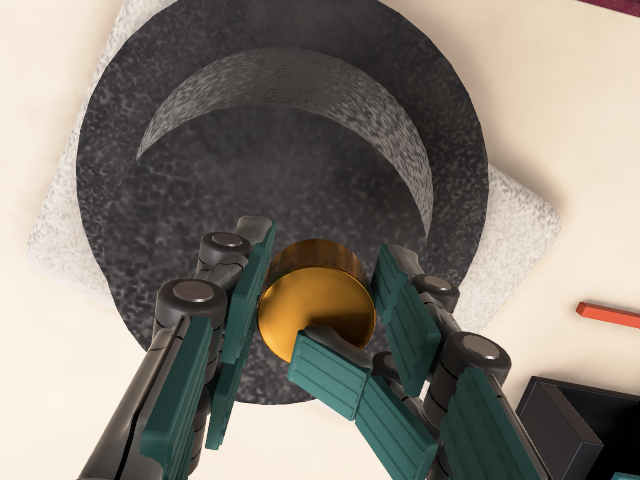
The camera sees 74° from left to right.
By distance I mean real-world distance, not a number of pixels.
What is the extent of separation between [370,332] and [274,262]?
1.76 inches

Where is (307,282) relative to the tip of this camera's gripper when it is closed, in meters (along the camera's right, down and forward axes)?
(-0.003, -0.011, -0.003)

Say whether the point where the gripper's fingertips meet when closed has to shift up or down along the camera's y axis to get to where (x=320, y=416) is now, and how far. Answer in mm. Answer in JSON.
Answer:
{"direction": "down", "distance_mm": 197}

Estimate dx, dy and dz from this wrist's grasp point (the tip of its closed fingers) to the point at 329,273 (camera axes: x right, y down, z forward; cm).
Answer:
(0.4, -1.4, -0.4)

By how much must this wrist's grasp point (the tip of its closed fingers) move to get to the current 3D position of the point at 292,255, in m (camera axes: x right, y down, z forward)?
(-0.009, -0.020, 0.009)

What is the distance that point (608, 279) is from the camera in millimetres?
481

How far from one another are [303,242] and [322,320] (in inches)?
1.26

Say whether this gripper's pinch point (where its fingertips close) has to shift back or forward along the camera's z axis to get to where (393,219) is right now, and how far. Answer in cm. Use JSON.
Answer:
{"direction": "forward", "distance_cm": 8.4}

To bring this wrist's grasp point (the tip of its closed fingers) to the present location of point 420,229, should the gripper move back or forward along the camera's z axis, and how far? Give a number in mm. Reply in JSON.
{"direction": "forward", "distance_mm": 86}

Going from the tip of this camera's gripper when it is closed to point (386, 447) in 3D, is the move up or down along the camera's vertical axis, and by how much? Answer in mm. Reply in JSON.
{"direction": "down", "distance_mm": 33}

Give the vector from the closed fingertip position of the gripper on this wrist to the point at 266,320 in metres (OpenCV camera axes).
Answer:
(-0.017, 0.003, 0.002)

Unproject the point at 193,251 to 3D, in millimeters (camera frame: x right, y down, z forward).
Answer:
(-69, 6, 235)

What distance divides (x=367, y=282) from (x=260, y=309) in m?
0.039

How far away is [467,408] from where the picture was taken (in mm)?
86

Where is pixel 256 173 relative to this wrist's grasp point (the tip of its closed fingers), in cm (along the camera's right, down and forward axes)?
(-3.2, -6.0, 7.5)

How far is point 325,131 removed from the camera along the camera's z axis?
21.5cm

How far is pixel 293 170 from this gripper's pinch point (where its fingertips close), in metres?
0.097

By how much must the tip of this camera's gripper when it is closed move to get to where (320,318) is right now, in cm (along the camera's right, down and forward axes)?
(0.1, 0.2, 0.2)

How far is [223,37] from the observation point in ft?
1.079

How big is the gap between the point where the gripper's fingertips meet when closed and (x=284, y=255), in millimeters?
27
